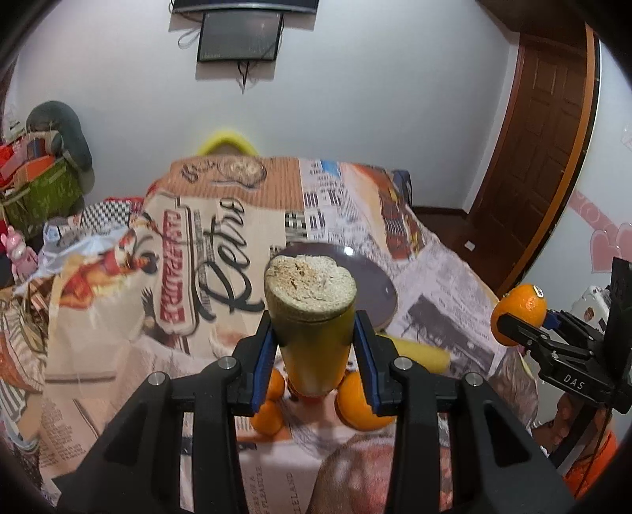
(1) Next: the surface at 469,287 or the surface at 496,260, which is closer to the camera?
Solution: surface at 469,287
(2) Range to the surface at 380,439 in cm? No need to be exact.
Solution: 19
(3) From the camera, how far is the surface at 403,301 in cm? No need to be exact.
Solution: 36
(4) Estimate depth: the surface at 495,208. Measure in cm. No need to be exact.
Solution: 168
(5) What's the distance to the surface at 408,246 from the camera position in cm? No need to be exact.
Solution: 48
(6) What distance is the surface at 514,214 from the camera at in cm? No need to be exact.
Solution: 150
